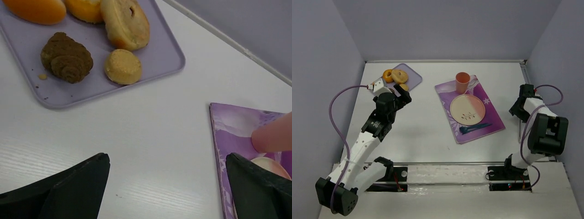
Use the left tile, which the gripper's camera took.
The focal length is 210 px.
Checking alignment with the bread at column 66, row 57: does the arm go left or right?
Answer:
left
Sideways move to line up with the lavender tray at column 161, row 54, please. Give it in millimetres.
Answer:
left 24
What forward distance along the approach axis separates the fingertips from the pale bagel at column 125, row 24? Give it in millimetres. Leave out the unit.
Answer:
291
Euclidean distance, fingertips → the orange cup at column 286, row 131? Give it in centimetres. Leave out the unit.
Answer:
35.7
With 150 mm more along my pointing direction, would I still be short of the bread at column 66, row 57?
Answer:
yes
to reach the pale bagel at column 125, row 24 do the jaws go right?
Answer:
no
